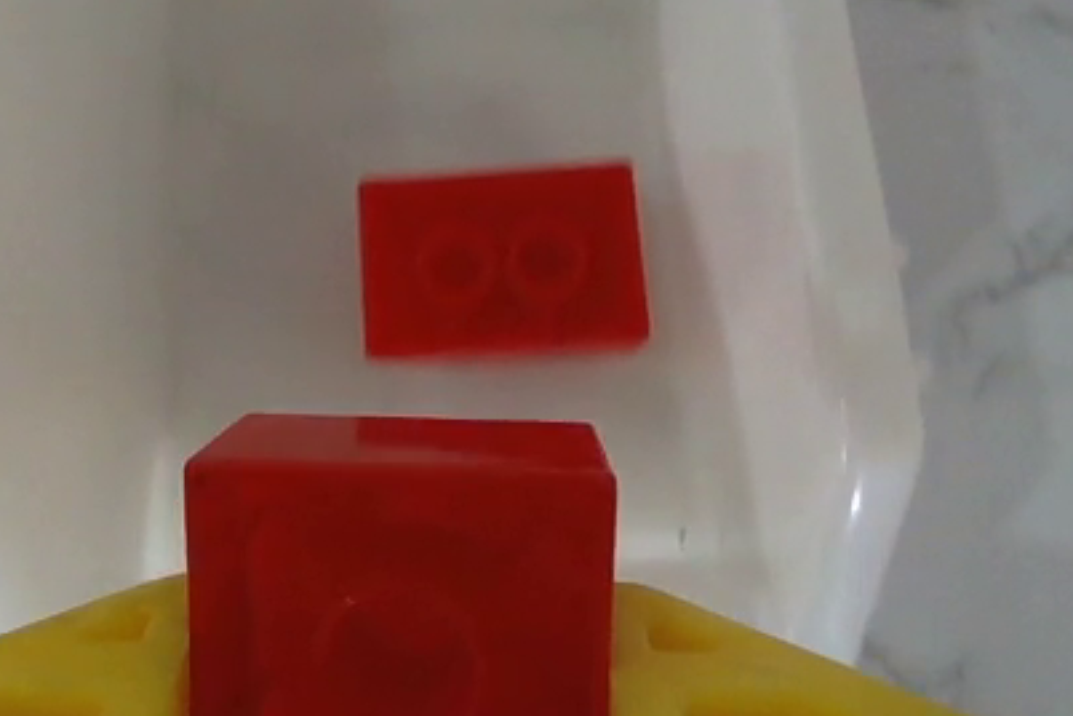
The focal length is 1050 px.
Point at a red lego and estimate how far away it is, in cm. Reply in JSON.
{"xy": [401, 575], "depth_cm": 7.4}
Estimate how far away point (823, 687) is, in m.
0.07
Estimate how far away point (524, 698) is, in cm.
7.2
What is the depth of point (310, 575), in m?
0.07
